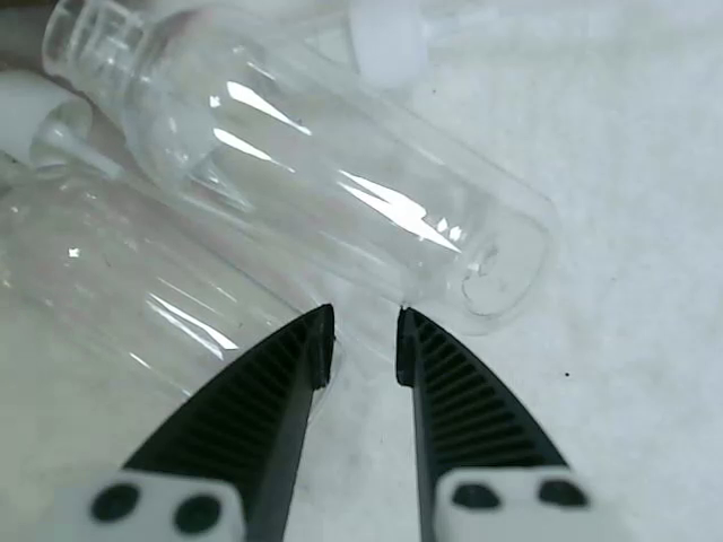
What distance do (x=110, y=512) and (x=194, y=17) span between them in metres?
0.13

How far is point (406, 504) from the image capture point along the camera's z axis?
0.19 meters

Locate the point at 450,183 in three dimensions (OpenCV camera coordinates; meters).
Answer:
(0.024, -0.027, 0.156)

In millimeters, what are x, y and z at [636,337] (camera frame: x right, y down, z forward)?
(87, 22, 168)

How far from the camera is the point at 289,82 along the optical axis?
0.491 feet

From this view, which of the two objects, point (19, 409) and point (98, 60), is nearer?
point (98, 60)

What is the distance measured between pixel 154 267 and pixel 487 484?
0.13 metres

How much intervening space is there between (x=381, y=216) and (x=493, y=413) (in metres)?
0.08

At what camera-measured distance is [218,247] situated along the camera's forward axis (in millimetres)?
164

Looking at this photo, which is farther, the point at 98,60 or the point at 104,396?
the point at 104,396

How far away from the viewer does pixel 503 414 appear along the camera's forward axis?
0.319 feet

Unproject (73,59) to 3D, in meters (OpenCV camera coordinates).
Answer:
(-0.081, -0.058, 0.139)

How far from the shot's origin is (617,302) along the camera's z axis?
165mm

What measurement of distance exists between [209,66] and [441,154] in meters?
0.07

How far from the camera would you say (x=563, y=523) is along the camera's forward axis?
68 mm

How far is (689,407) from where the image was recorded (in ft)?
0.57

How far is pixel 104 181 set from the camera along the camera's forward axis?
0.16m

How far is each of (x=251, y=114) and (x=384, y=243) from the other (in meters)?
0.06

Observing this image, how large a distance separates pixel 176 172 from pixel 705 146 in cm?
15.9

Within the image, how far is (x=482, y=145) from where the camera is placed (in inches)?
6.03
